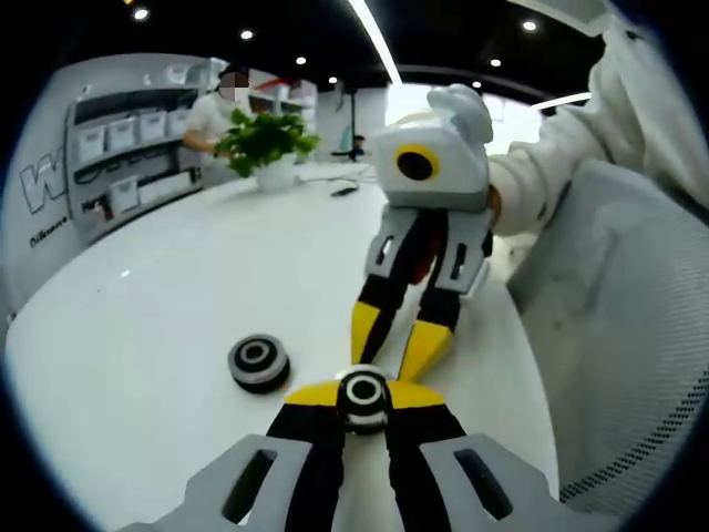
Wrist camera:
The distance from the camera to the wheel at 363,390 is 0.12m.
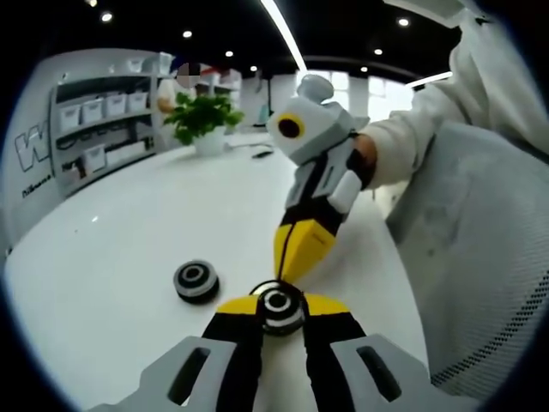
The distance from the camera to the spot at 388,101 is 3.92m.
